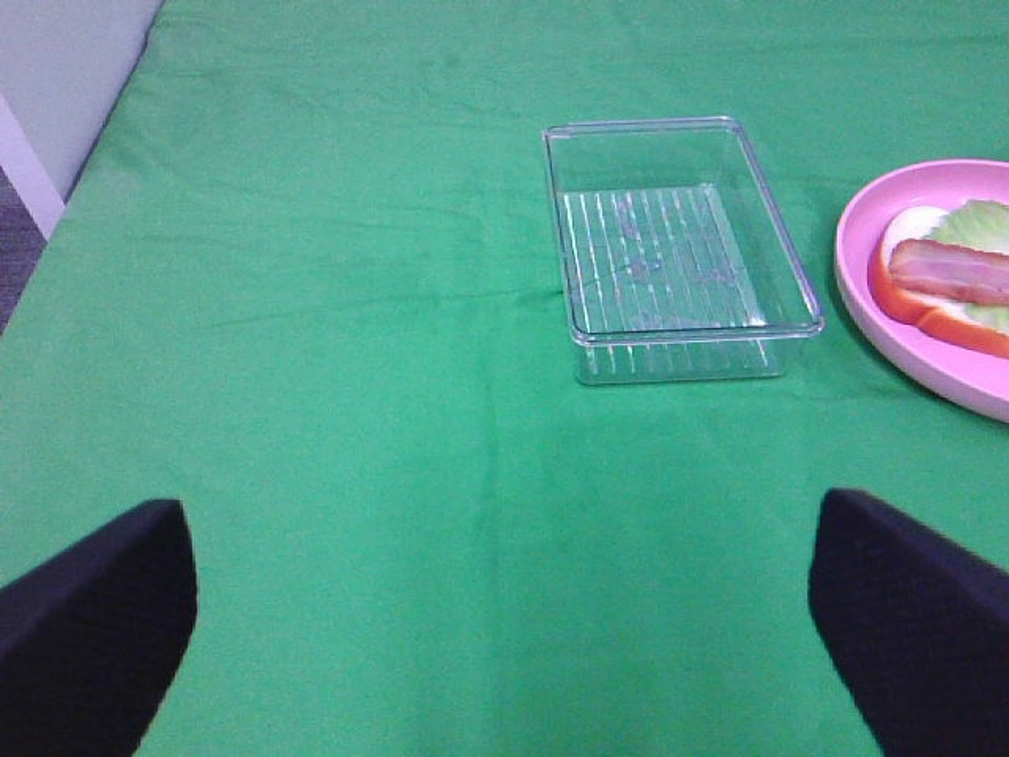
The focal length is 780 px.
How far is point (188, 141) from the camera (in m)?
0.592
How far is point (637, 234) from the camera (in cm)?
52.4
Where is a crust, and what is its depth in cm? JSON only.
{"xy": [894, 300], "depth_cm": 46.3}
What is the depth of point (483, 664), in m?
0.346
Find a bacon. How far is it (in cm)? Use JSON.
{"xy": [926, 267], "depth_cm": 44.6}
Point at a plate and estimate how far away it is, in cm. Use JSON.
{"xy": [968, 377], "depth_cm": 43.9}
